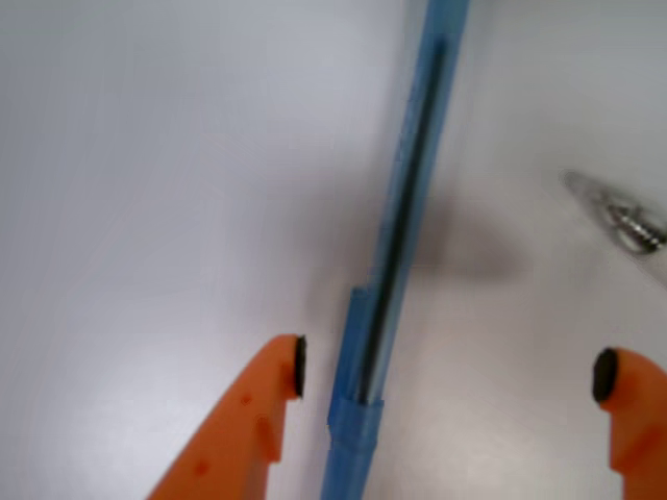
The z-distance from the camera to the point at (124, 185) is 7.1 cm.
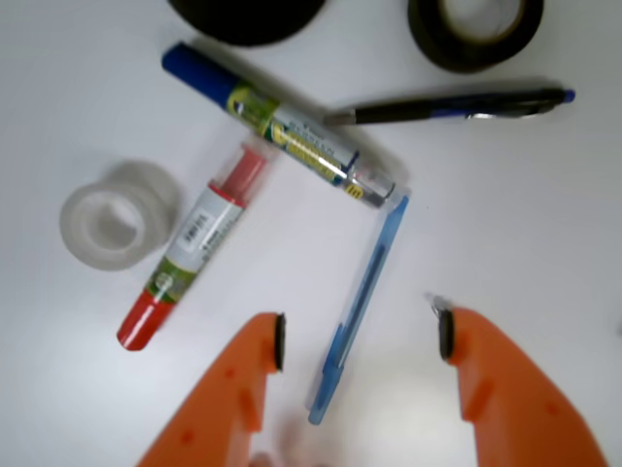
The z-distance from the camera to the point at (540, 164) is 18.9 cm.
